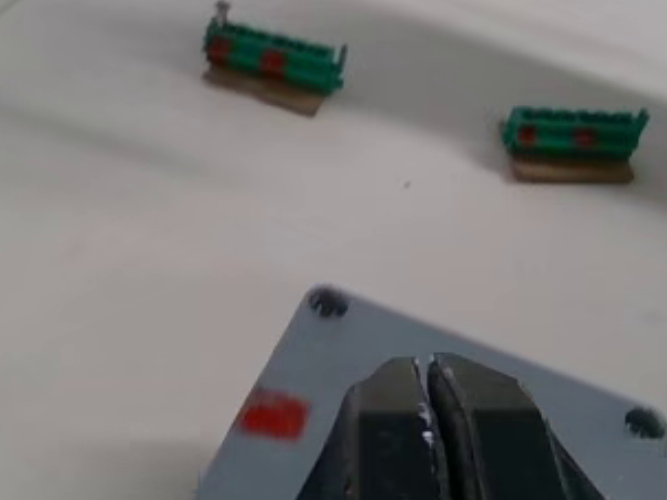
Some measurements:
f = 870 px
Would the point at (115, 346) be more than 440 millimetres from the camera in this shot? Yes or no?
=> No.
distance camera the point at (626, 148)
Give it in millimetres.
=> 287 millimetres, roughly.
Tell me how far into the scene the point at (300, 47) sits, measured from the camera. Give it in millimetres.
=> I'd estimate 292 millimetres.
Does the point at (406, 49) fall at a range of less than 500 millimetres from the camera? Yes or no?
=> Yes.
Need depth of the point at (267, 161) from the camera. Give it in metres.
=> 0.271 metres from the camera.
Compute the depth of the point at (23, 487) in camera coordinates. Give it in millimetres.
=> It's about 179 millimetres away.
